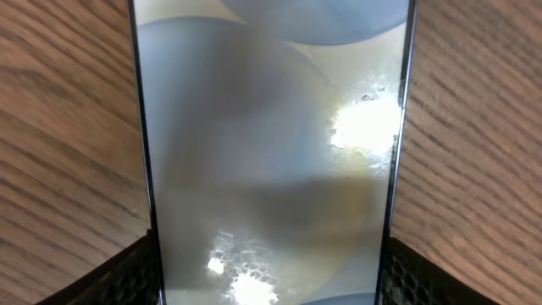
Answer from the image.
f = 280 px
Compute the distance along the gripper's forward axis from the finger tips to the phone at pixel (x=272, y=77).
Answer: About 0.5 centimetres.
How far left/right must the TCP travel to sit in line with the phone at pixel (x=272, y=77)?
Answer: 0.1 centimetres to the right.
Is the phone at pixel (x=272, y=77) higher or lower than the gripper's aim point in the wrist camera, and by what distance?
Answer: 5.8 centimetres up.
